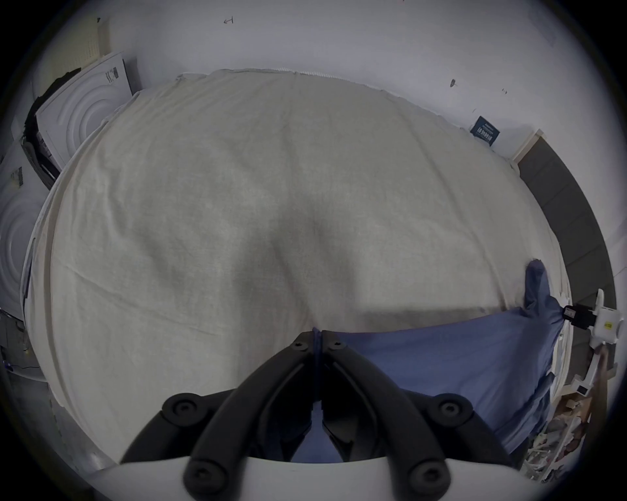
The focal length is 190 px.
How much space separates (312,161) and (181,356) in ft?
0.832

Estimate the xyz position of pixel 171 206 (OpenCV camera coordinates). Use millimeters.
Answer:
(-160, -51, 167)

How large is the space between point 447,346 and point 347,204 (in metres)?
0.192

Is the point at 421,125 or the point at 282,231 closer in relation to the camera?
the point at 282,231

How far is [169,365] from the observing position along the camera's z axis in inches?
4.29

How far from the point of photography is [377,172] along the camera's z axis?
23.0 centimetres

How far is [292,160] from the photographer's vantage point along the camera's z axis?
214 mm

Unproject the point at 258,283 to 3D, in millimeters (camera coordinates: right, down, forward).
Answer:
(-47, 27, 151)

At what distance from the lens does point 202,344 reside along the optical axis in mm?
123

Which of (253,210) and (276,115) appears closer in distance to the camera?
(253,210)

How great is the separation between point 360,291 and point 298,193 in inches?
4.66

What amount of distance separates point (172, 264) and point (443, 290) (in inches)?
11.14

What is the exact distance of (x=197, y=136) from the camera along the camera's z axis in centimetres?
22.1

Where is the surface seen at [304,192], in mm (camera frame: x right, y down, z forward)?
(-10, -64, 195)

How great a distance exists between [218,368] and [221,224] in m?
0.132

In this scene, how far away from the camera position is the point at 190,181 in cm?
18.3

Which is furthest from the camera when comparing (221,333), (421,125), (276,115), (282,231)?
(421,125)

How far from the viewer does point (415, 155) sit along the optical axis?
0.275 metres

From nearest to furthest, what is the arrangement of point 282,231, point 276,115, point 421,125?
1. point 282,231
2. point 276,115
3. point 421,125

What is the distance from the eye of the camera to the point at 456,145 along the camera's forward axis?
36.6 centimetres

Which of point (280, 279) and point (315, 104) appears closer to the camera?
point (280, 279)

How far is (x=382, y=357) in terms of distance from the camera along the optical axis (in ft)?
0.440

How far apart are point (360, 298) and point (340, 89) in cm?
55.9
